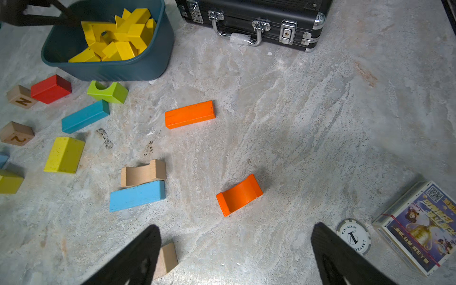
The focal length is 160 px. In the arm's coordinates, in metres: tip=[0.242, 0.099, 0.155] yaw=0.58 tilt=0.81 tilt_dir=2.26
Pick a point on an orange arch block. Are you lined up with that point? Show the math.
Orange arch block: pixel (239, 195)
Where the gripper would land, going straight down: (243, 214)
Error right in the image ≈ -0.005 m
Error up in the image ≈ 0.026 m
Image right, in the arm's axes = (cos(yaw), sin(yaw)) = (cos(0.58), sin(0.58)) = (0.836, 0.548)
Image up, in the arm's axes = (-sin(yaw), cos(yaw)) = (-0.548, 0.836)
Move = error right × image right + error up × image up = -0.005 × (0.836, 0.548) + 0.026 × (-0.548, 0.836) = (-0.018, 0.019) m
Target = tip + move = (0.242, 0.099) + (-0.018, 0.019) = (0.224, 0.118) m
Length of the move = √((-0.018)² + 0.019²) = 0.026 m
Lined up (within 0.02 m)? 0.026 ≥ 0.02, so no
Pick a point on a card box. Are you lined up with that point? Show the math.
Card box: pixel (419, 227)
Where the gripper would land, going straight down: (243, 214)
Error right in the image ≈ 0.219 m
Error up in the image ≈ -0.011 m
Image right, in the arm's axes = (cos(yaw), sin(yaw)) = (cos(0.58), sin(0.58)) = (0.836, 0.548)
Image up, in the arm's axes = (-sin(yaw), cos(yaw)) = (-0.548, 0.836)
Move = error right × image right + error up × image up = 0.219 × (0.836, 0.548) + (-0.011) × (-0.548, 0.836) = (0.189, 0.111) m
Target = tip + move = (0.242, 0.099) + (0.189, 0.111) = (0.431, 0.210) m
Length of the move = √(0.189² + 0.111²) = 0.219 m
Lined up (within 0.02 m)? 0.219 ≥ 0.02, so no
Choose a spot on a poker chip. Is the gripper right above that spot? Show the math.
Poker chip: pixel (354, 235)
Where the gripper would land, going straight down: (243, 214)
Error right in the image ≈ 0.149 m
Error up in the image ≈ -0.023 m
Image right, in the arm's axes = (cos(yaw), sin(yaw)) = (cos(0.58), sin(0.58)) = (0.836, 0.548)
Image up, in the arm's axes = (-sin(yaw), cos(yaw)) = (-0.548, 0.836)
Move = error right × image right + error up × image up = 0.149 × (0.836, 0.548) + (-0.023) × (-0.548, 0.836) = (0.137, 0.062) m
Target = tip + move = (0.242, 0.099) + (0.137, 0.062) = (0.379, 0.161) m
Length of the move = √(0.137² + 0.062²) = 0.150 m
Lined up (within 0.02 m)? 0.150 ≥ 0.02, so no
